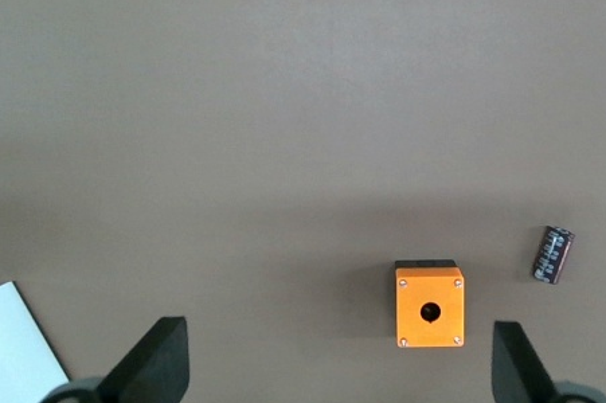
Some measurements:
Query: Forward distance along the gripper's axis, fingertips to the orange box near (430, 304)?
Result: 38.6 cm
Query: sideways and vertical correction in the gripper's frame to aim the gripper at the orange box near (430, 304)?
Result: 7.0 cm right, 16.0 cm down
